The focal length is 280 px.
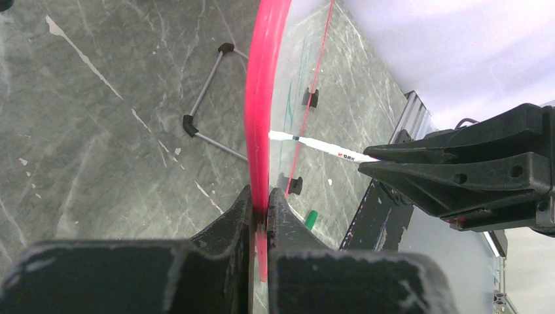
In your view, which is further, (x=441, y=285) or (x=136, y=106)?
(x=136, y=106)

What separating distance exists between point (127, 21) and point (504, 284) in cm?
105.6

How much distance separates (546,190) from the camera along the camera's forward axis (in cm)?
16.0

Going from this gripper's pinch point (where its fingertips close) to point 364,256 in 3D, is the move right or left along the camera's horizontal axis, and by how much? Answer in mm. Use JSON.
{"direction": "right", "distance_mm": 17}

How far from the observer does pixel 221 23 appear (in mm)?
407

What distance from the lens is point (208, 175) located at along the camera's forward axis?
326 millimetres

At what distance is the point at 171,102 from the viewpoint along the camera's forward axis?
324mm

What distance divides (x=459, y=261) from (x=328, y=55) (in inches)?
21.89

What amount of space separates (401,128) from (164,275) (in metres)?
0.713

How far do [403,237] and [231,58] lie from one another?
443mm

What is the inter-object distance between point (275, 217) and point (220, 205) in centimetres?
23.5

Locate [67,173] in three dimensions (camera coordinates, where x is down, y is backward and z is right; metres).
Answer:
(0.013, -0.243, -0.182)

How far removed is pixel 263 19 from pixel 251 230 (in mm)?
64

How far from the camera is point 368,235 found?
1.545ft

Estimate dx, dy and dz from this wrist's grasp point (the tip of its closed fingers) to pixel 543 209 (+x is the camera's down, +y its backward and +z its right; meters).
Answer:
(0.013, -0.017, 0.165)

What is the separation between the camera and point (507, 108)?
2.278ft

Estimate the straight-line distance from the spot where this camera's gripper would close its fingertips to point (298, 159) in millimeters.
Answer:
277

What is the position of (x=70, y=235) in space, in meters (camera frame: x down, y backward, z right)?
(0.064, -0.233, -0.172)

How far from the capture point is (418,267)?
0.108ft

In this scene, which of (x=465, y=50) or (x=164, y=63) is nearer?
(x=164, y=63)

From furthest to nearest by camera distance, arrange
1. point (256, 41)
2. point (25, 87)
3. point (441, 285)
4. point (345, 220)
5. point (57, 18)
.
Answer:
point (345, 220), point (57, 18), point (25, 87), point (256, 41), point (441, 285)

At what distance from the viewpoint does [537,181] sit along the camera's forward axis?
6.25 inches

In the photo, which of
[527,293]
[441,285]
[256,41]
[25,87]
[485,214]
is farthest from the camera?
[527,293]

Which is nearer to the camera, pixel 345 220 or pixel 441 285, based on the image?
pixel 441 285

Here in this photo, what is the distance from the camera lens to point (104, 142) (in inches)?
10.55

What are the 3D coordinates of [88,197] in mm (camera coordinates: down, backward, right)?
(34, -248, -167)

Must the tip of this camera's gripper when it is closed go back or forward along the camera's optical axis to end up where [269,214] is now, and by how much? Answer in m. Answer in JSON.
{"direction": "back", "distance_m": 0.045}
